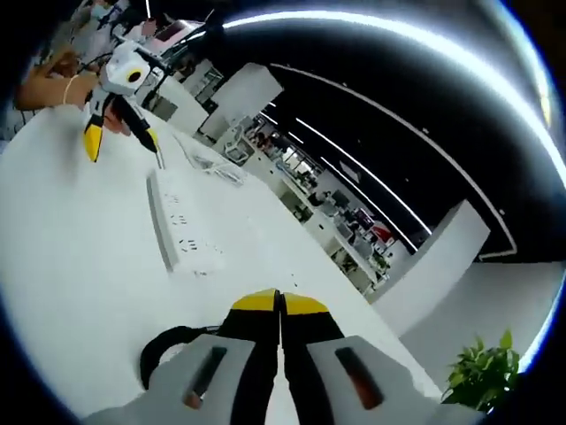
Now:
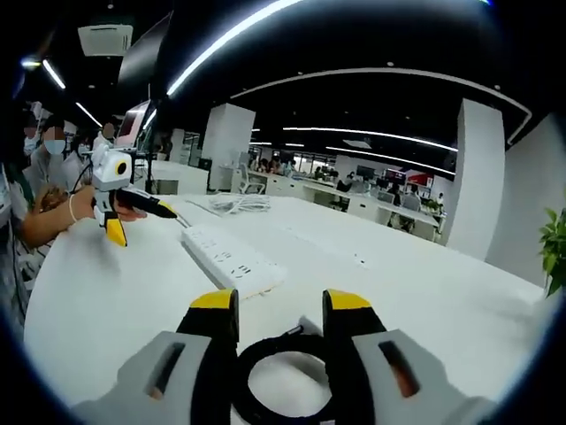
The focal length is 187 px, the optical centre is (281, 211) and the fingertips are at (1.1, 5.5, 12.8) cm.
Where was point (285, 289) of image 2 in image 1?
[218, 279]
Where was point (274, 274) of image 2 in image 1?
[216, 260]
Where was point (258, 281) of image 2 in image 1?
[200, 262]
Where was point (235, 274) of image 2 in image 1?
[182, 246]
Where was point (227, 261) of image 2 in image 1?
[180, 227]
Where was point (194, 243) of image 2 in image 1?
[158, 189]
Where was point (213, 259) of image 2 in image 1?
[168, 219]
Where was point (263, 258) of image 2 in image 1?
[212, 239]
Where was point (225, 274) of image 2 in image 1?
[172, 241]
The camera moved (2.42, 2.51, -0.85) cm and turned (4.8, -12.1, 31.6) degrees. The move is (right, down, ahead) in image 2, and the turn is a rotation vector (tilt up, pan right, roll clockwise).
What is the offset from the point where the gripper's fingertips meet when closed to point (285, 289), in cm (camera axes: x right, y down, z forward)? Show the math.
In image 1: (218, 279)
Lens distortion: too large to triangulate
Estimated depth ≈ 25.7 cm
Right of the camera ≈ 0.5 cm
Down from the camera ≈ 11.4 cm
From the fingertips = (right, down, depth) − fingertips = (0.5, 11.4, 25.7) − (1.1, 5.5, 12.8) = (-0.6, 5.9, 12.9) cm
Between the fingers? no
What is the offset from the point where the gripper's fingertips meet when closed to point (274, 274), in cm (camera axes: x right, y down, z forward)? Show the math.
In image 1: (216, 260)
Lens distortion: too large to triangulate
Estimated depth ≈ 25.4 cm
Right of the camera ≈ -1.0 cm
Down from the camera ≈ 8.9 cm
From the fingertips = (right, down, depth) − fingertips = (-1.0, 8.9, 25.4) − (1.1, 5.5, 12.8) = (-2.1, 3.4, 12.6) cm
Between the fingers? no
